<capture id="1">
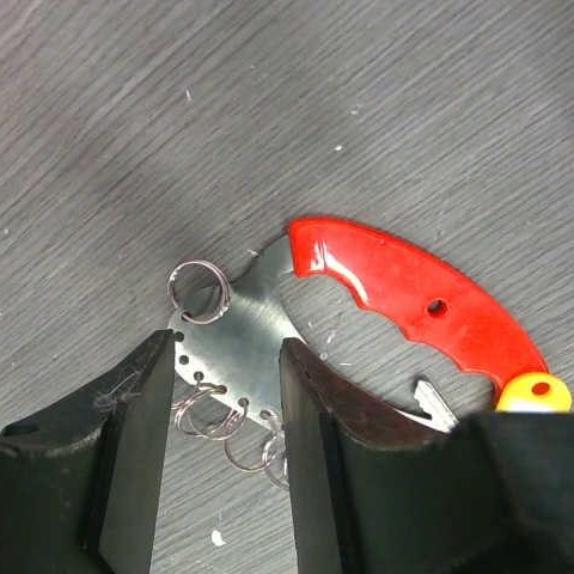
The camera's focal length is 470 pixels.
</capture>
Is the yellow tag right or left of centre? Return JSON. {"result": "right"}
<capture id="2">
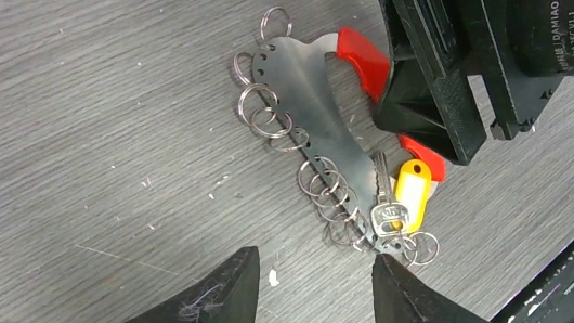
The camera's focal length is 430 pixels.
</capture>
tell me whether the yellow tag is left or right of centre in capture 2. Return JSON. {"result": "right"}
